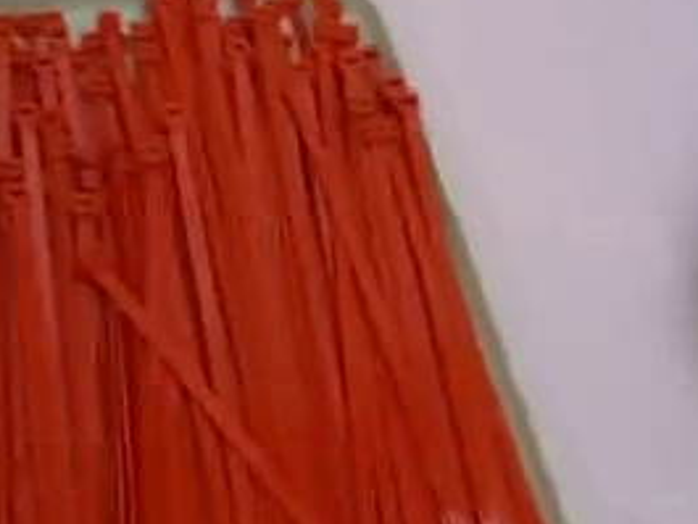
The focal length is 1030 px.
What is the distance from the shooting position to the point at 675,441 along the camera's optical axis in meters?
0.38

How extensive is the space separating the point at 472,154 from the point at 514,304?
0.225 ft

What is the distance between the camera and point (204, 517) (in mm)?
316

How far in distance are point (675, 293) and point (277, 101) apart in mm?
170

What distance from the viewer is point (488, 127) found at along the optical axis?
0.44 m

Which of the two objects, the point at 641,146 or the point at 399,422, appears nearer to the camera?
the point at 399,422

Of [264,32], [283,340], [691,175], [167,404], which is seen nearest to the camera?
[167,404]

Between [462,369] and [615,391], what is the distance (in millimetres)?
61

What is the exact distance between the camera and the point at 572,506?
1.175 feet

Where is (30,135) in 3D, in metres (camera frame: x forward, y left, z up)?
(0.366, 0.116, 0.046)

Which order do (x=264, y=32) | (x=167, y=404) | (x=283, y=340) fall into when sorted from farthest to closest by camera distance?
(x=264, y=32) > (x=283, y=340) > (x=167, y=404)

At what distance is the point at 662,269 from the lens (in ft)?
1.38

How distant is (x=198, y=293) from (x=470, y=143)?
140mm

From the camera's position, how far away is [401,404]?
35.3cm

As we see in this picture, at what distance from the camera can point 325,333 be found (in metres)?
0.36

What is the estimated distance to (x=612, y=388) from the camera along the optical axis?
0.39m

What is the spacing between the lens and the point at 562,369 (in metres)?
0.39

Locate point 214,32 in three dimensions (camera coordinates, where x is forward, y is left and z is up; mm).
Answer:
(408, 54, 90)

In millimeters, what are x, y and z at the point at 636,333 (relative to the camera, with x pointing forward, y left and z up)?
(401, -106, -27)

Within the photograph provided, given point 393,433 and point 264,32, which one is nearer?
point 393,433

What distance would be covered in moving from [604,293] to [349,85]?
127mm

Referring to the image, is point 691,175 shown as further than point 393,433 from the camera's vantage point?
Yes

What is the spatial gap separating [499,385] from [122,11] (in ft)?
0.69
